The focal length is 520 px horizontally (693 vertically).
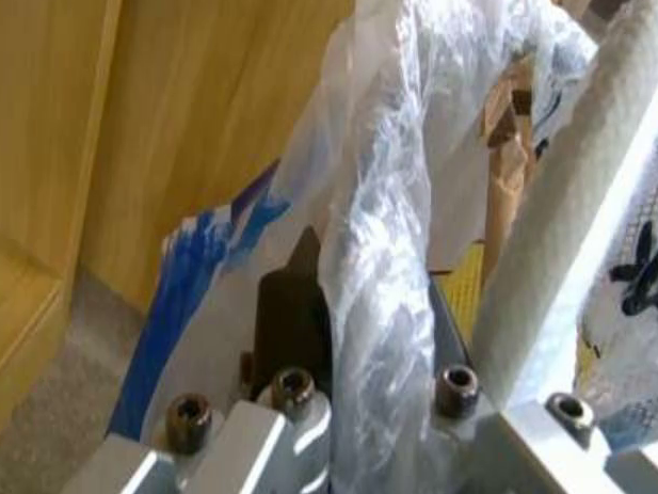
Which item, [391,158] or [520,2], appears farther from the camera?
[520,2]

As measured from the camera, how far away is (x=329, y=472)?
9.1 cm

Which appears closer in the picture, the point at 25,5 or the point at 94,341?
the point at 25,5

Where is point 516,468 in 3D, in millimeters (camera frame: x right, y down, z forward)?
(28, 25, 79)

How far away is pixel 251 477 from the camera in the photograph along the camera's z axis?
0.072 meters

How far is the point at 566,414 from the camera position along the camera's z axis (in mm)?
91

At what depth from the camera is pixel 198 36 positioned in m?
0.386

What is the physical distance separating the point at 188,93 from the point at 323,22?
122mm

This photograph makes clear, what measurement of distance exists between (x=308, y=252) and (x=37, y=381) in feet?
1.500

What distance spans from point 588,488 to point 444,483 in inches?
0.98

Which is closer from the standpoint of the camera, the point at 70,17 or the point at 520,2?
the point at 520,2

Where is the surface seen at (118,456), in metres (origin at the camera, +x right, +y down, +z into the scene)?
(-0.033, 0.024, 0.078)

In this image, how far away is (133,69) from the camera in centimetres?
41.1

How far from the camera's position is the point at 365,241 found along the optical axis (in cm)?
9.8

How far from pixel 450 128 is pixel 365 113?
5.1 centimetres

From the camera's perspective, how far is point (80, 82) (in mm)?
338

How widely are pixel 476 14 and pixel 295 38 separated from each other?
23.7 cm

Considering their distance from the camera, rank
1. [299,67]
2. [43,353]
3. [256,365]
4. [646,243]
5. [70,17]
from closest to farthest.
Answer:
1. [256,365]
2. [646,243]
3. [70,17]
4. [299,67]
5. [43,353]

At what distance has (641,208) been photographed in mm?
227

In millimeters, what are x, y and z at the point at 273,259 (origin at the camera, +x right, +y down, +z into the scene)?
(-13, 2, 124)

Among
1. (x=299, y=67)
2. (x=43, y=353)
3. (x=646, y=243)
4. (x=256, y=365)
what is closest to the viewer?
(x=256, y=365)

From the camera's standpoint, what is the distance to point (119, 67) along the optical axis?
1.355ft
